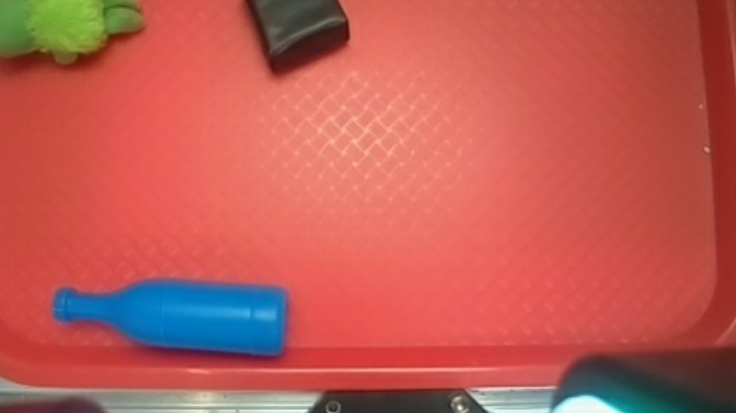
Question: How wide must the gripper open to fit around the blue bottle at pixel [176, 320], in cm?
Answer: I'd estimate 3.1 centimetres.

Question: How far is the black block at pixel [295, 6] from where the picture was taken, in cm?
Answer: Roughly 26.4 centimetres from the viewpoint.

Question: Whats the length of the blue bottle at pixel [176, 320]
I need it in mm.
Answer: 109 millimetres or so.

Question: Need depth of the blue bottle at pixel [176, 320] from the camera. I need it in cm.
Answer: That's 25.7 centimetres.

